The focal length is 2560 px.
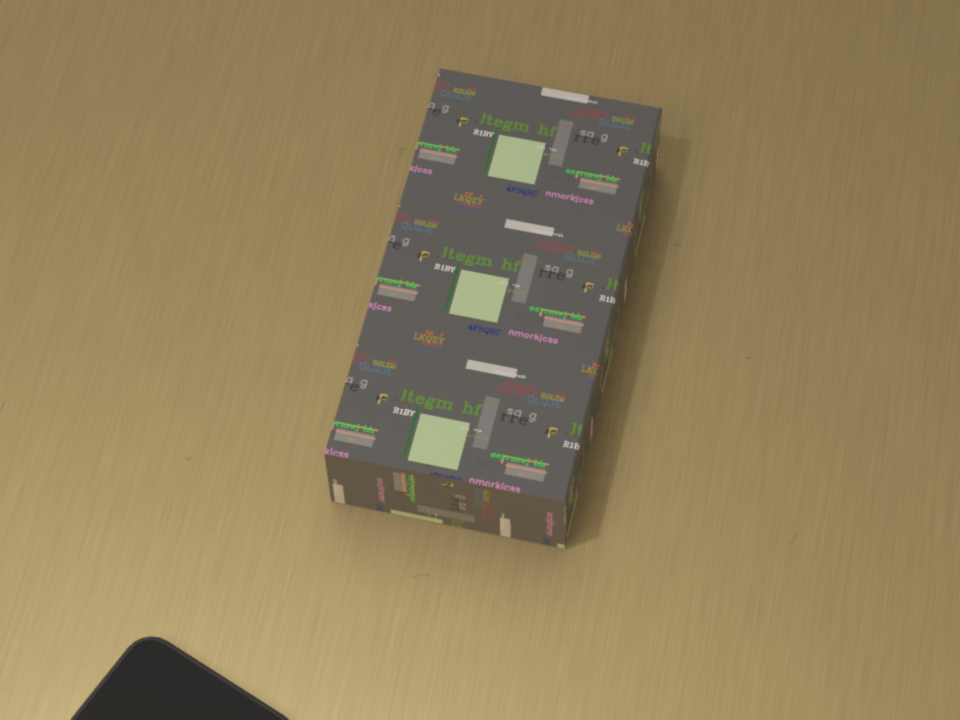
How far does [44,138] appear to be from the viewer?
1.034 m

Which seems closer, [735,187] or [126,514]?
[126,514]

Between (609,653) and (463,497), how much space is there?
0.076m

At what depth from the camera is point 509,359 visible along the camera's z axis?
36.73 inches

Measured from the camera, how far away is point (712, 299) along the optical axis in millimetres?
990

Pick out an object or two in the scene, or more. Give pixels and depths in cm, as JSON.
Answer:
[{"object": "box", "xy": [496, 309], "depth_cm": 94.4}]

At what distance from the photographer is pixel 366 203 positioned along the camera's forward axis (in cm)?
101.5

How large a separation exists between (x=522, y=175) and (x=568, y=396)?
0.321 feet

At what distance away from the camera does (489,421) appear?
92.0cm

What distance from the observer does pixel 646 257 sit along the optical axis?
100.0cm

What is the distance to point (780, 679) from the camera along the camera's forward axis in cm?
91.0

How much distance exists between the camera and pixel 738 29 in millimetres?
1056

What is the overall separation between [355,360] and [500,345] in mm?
53

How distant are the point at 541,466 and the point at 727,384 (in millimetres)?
98

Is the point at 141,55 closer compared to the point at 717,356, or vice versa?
the point at 717,356

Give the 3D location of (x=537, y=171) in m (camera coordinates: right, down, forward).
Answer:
(0.022, -0.072, 0.975)

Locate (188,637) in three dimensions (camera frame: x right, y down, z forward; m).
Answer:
(-0.105, 0.100, 0.922)
